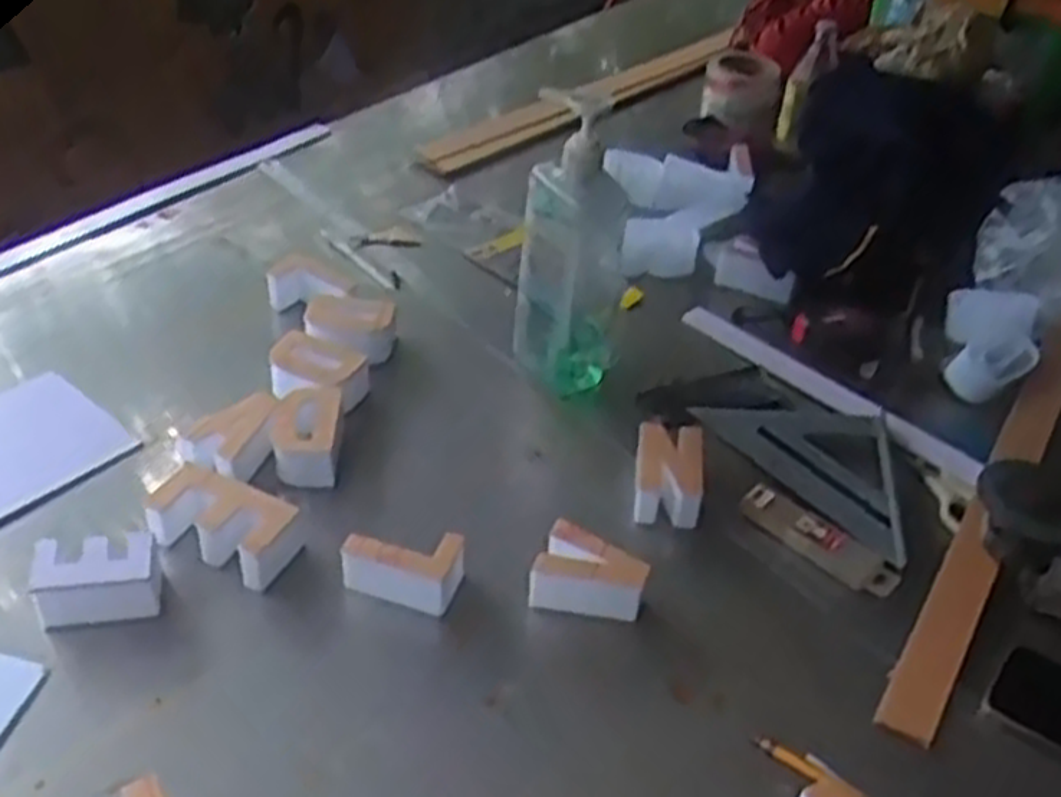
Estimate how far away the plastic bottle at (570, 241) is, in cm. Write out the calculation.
Edge pixels: (590, 92), (559, 395)
Physical span ≈ 27.8 cm
Span in pixels = √((590 − 559)² + (395 − 92)²) = 305 px
Focal length ≈ 1120 px
Distance from the camera = focal length × physical span / span in pixels = 1120 × 27.8 / 305 = 102.1 cm
